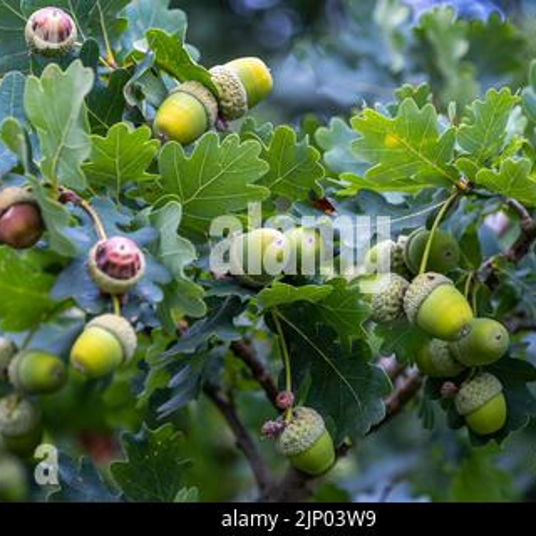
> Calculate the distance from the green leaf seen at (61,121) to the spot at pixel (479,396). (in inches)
7.1 in
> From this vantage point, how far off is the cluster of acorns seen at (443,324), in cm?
54.5 cm
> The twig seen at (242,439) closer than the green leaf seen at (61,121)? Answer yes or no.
no
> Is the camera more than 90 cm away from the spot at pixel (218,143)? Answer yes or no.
no
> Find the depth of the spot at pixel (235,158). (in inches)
21.5 in
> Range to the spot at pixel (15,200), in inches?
19.7 in
